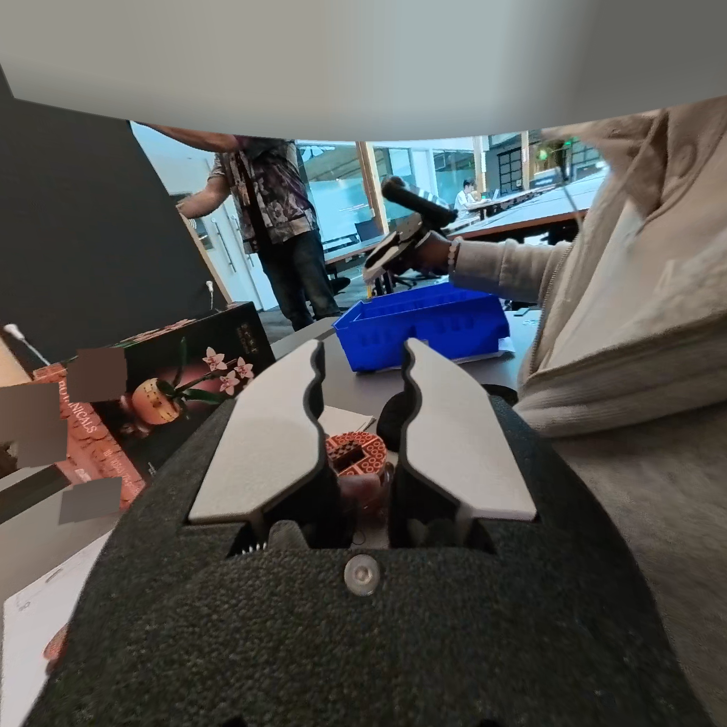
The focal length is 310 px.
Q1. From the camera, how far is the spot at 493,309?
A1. 474 millimetres

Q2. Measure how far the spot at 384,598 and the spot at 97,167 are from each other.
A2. 681 millimetres

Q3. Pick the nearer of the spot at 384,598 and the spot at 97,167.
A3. the spot at 384,598

